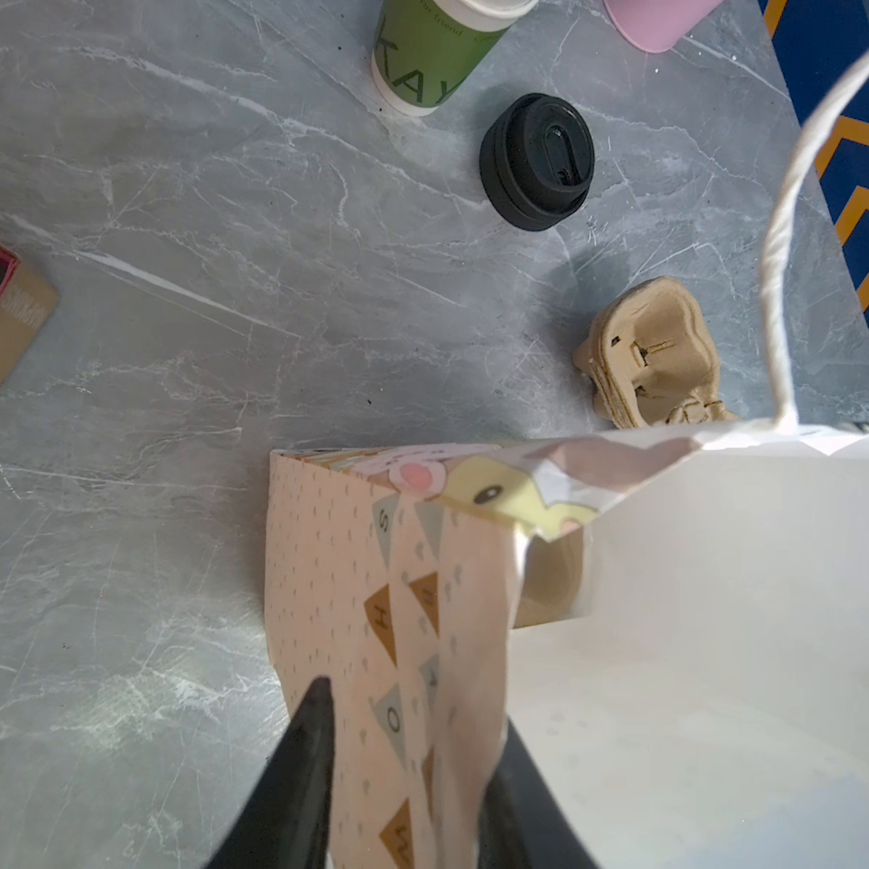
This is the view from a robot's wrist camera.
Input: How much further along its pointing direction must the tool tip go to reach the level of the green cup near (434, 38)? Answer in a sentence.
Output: It's 29.5 cm.
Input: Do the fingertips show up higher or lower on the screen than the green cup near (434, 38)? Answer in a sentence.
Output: The fingertips are lower in the image.
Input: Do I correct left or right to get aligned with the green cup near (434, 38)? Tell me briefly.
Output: Right for the green cup near (434, 38).
